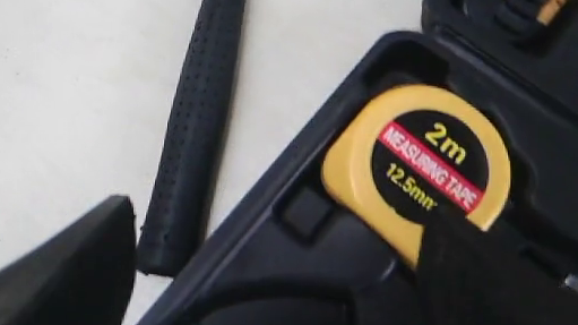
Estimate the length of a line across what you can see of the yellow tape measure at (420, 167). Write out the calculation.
Real size ≈ 5.6 cm
Edge pixels: (360, 114), (488, 227)
Apparent size = √((488 − 360)² + (227 − 114)²) = 171 px
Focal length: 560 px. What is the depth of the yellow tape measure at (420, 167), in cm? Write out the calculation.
Depth = focal length × real size ÷ apparent size = 560 × 5.6 ÷ 171 = 18.3 cm
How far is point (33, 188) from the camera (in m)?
0.231
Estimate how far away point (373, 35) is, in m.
0.243
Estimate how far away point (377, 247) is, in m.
0.191
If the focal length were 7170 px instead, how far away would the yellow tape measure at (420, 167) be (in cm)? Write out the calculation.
Depth = focal length × real size ÷ apparent size = 7170 × 5.6 ÷ 171 = 234.8 cm
